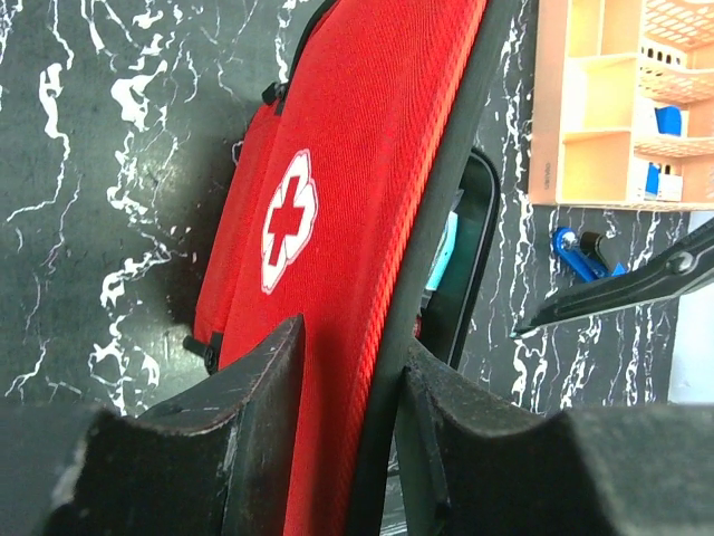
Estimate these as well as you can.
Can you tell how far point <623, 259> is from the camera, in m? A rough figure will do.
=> Around 0.65 meters
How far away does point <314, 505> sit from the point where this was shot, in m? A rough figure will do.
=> Around 0.12 meters
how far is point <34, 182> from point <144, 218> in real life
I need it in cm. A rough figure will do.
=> Around 8 centimeters
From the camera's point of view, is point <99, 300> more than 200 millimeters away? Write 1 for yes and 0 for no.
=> 1
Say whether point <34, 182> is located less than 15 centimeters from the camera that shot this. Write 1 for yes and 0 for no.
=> 0
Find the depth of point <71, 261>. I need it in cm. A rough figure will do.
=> Around 33 centimeters
